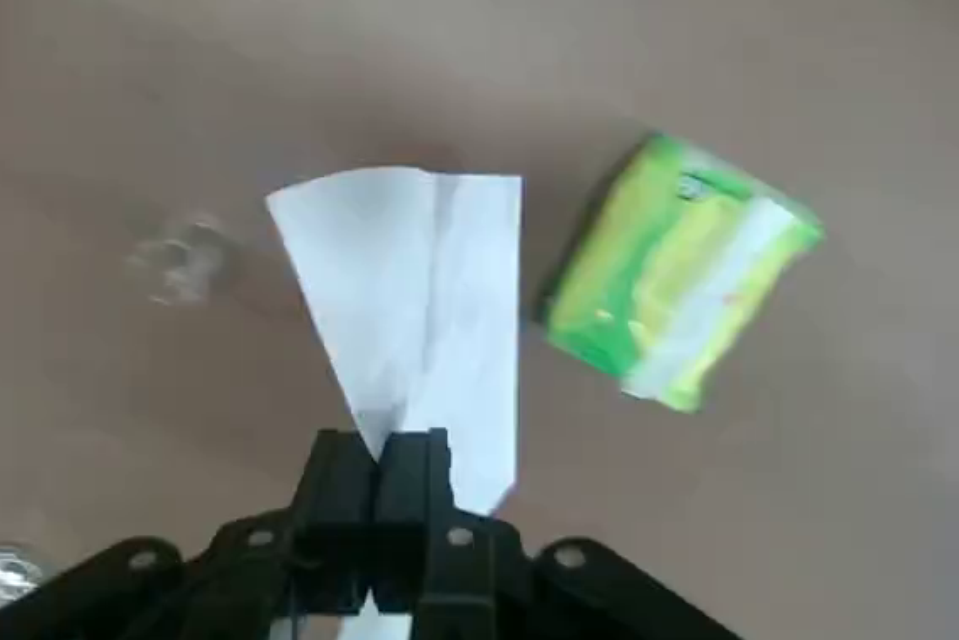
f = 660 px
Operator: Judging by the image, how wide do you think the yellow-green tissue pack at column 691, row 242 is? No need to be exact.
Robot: 10 centimetres
